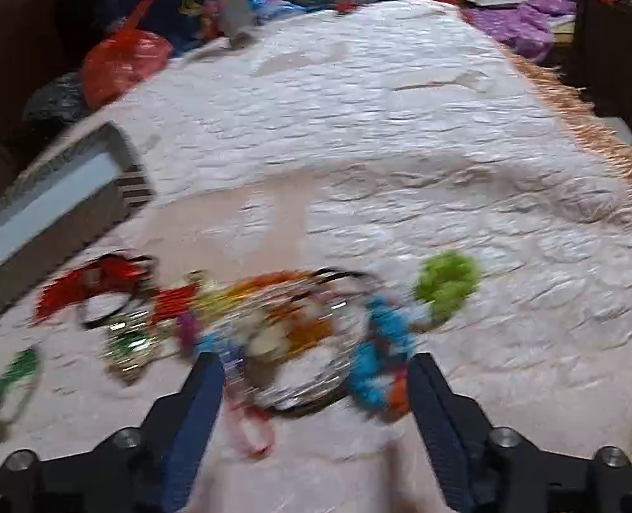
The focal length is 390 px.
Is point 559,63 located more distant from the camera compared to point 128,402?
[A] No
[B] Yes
[B]
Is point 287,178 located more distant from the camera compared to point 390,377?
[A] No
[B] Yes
[B]
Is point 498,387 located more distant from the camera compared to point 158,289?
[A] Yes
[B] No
[B]
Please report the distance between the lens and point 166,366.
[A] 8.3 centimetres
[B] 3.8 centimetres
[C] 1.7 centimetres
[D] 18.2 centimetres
[D]
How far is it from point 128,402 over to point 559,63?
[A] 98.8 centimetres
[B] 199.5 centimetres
[B]
